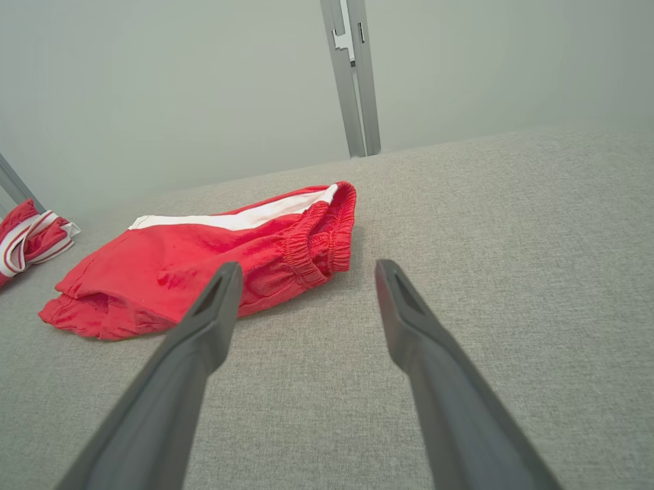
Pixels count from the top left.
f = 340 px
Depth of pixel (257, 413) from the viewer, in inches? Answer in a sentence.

Along the camera's viewing axis, pixel (257, 413) is 9 inches out.

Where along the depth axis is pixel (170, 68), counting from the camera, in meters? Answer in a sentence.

Seen from the camera, pixel (170, 68) lies at a depth of 0.70 meters.

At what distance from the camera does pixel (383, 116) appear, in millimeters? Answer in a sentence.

From where the picture was taken, pixel (383, 116) is about 743 millimeters away.

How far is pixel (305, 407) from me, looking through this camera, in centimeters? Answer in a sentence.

The distance between the lens and pixel (305, 407) is 22 centimeters.

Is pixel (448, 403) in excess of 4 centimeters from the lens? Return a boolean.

true

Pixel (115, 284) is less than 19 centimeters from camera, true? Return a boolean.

false

